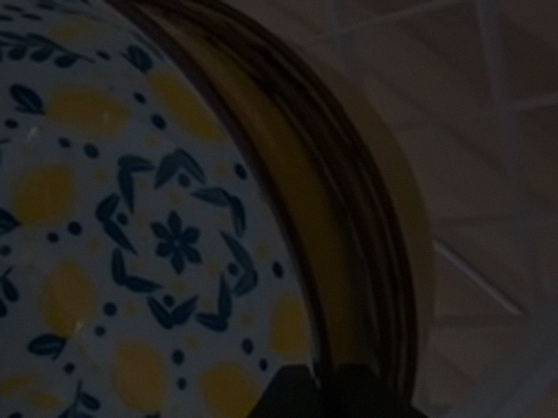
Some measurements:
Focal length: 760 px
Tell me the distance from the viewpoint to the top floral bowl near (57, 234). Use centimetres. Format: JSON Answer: {"value_cm": 17.2}
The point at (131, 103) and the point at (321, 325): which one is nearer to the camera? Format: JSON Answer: {"value": "point at (321, 325)"}
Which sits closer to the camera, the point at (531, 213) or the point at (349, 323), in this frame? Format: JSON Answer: {"value": "point at (349, 323)"}
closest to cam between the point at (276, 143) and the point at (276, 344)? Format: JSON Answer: {"value": "point at (276, 143)"}
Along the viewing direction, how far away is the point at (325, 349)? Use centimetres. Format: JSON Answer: {"value_cm": 10.4}
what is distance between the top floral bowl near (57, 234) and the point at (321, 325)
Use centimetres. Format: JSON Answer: {"value_cm": 8.8}
